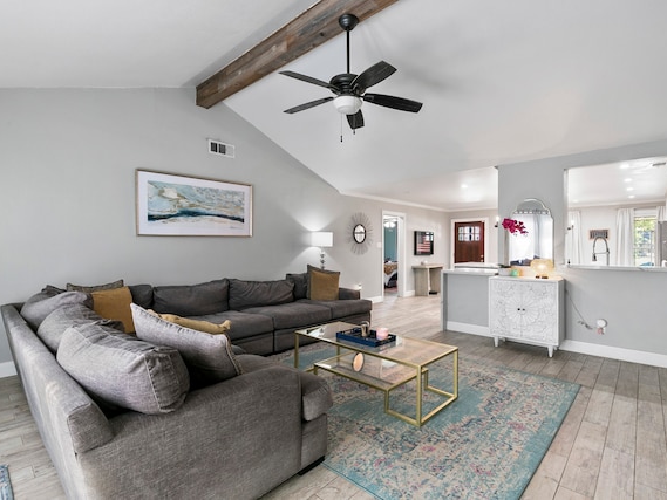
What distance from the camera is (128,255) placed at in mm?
4082

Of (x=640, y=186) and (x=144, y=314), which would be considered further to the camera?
(x=640, y=186)

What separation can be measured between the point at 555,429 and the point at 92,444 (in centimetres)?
258

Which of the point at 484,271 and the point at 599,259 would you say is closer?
the point at 484,271

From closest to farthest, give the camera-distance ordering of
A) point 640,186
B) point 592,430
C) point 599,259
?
point 592,430 < point 640,186 < point 599,259

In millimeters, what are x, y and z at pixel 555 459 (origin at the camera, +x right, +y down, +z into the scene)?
(1273, 1205, 2003)

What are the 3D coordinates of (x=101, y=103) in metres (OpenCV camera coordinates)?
(-2.45, -1.55, 3.87)

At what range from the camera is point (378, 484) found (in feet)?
5.96

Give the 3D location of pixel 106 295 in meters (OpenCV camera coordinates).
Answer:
(-2.16, 0.44, 3.48)

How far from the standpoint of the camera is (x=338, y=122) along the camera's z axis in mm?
4509

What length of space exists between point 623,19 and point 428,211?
6624 millimetres

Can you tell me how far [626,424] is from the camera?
2362 millimetres

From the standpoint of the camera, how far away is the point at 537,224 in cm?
427

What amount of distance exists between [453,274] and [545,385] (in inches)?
86.7

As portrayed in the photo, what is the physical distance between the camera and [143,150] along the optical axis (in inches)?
163

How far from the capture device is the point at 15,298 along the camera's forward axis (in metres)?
3.46

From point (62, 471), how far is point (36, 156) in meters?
3.19

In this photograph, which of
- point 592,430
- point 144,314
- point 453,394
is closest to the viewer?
point 144,314

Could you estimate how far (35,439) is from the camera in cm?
236

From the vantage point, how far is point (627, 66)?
2.72 m

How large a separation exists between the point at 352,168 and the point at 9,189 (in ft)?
13.2

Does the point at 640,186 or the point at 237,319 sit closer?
the point at 237,319

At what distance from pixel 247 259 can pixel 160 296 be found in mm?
1428
